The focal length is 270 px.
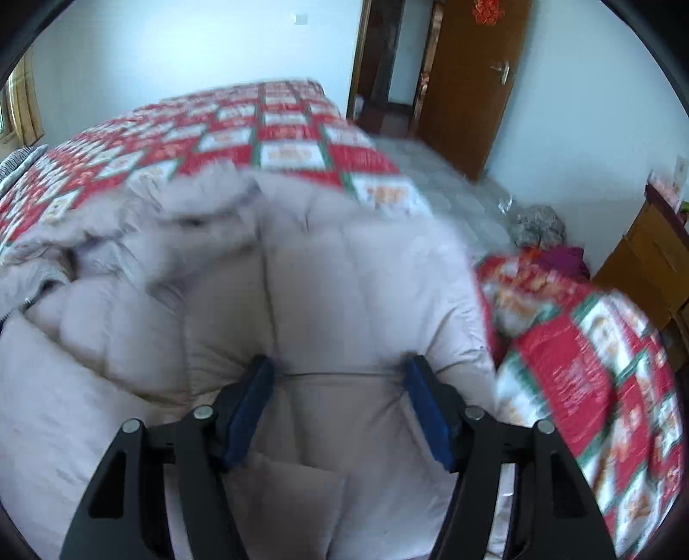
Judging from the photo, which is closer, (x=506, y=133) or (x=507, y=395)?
(x=507, y=395)

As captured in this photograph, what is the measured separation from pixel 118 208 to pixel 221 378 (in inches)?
6.32

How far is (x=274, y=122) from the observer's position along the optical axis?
378 millimetres

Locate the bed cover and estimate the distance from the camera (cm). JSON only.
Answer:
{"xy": [257, 129], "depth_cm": 35.2}

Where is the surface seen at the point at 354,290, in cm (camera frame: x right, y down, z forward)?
(0.8, -0.2, 11.8)

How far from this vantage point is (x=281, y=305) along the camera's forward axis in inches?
4.51

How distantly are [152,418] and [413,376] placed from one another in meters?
0.105

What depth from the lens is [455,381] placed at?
98mm

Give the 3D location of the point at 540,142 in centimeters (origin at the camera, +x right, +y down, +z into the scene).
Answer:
(125.6, -93.5, 106.2)

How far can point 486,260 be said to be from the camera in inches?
12.05

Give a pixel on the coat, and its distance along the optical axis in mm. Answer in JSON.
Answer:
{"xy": [344, 259], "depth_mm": 127}

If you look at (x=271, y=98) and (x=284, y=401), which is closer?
(x=284, y=401)

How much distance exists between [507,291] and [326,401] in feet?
0.634

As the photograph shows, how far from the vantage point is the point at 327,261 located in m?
0.126

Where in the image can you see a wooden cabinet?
(646, 259)

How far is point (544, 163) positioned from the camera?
42.95 inches

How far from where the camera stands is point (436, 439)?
68mm

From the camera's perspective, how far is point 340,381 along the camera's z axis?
0.326 ft

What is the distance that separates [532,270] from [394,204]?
0.183 metres

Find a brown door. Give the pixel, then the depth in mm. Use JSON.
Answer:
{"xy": [470, 85], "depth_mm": 1328}

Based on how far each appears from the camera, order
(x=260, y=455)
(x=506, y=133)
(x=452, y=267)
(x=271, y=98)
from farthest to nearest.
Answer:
(x=506, y=133)
(x=271, y=98)
(x=452, y=267)
(x=260, y=455)
